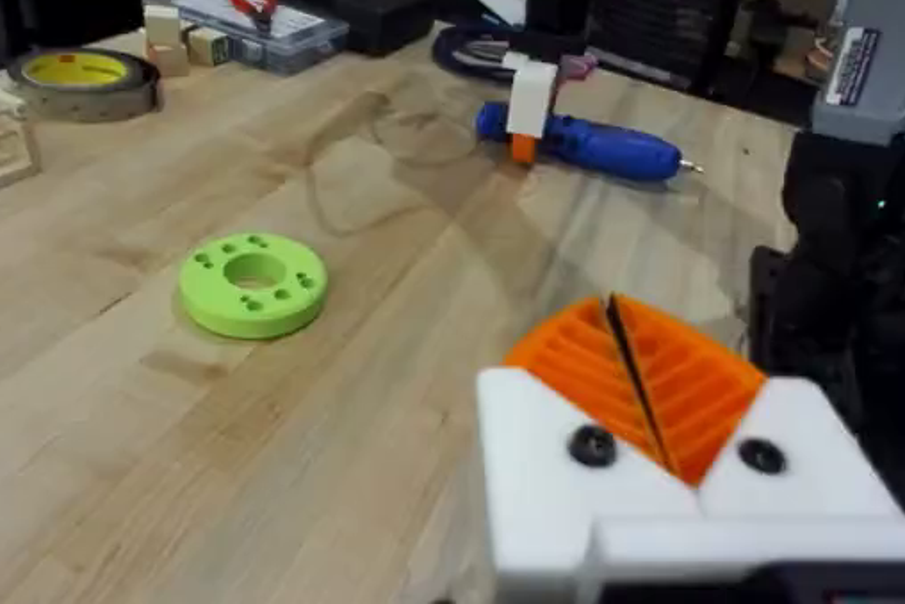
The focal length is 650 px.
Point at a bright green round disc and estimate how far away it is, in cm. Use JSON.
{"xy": [252, 277], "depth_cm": 42.3}
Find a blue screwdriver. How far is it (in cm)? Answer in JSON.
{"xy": [624, 152], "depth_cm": 62.5}
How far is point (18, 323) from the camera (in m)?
0.366
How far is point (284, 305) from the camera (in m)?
0.386
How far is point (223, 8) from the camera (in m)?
0.740
